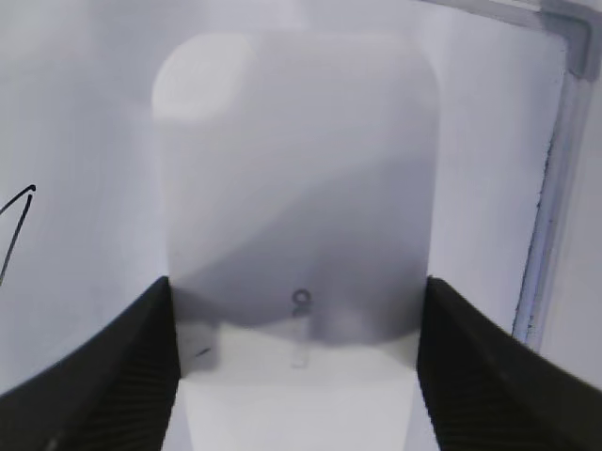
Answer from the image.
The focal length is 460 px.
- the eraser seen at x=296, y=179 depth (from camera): 0.104 meters
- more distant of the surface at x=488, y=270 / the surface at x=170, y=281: The surface at x=488, y=270
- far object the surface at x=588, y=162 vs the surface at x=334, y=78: The surface at x=588, y=162
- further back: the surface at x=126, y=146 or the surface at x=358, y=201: The surface at x=126, y=146
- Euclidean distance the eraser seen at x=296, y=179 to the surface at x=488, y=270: 0.254 meters
